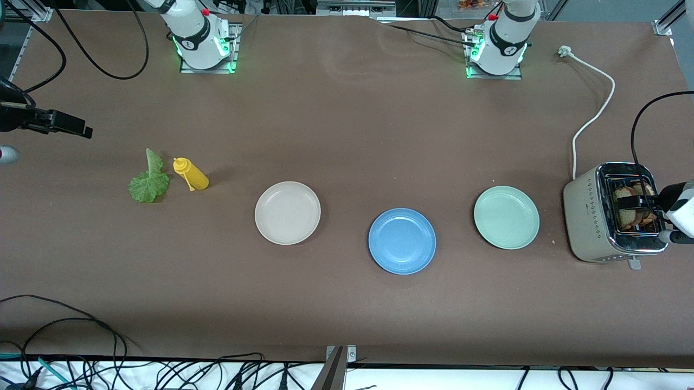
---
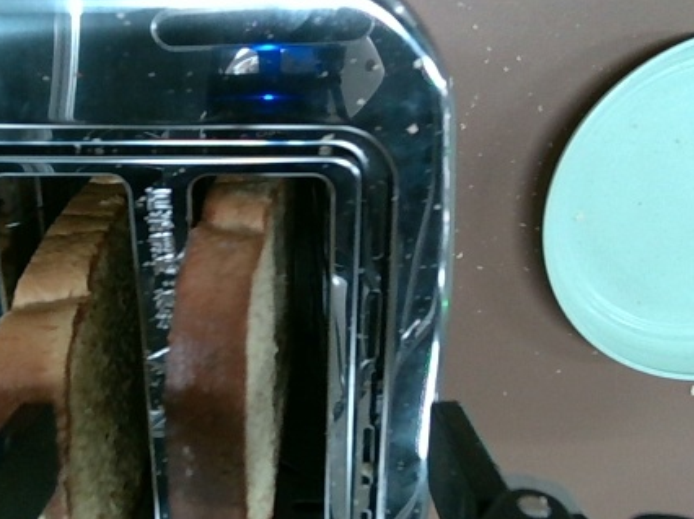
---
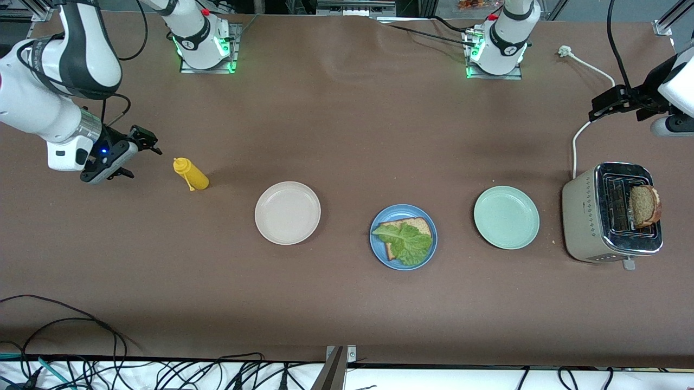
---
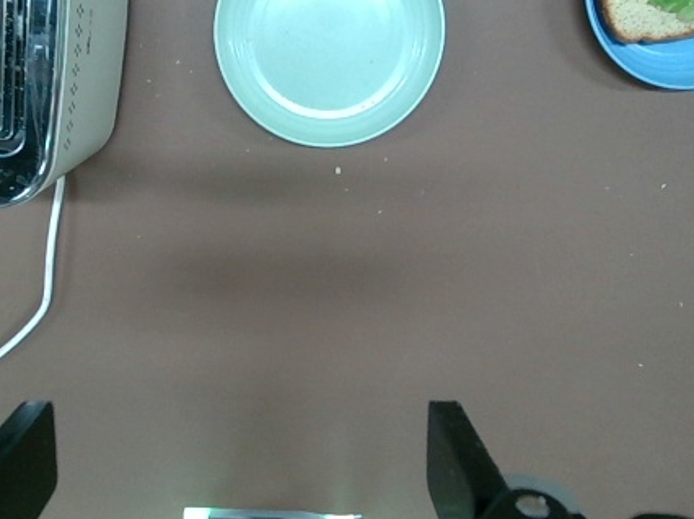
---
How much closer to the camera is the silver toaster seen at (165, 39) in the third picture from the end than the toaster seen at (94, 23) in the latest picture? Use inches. 12.5
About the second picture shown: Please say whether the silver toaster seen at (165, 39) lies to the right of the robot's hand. No.
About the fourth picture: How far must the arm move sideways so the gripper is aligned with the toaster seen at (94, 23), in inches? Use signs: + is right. -5.1
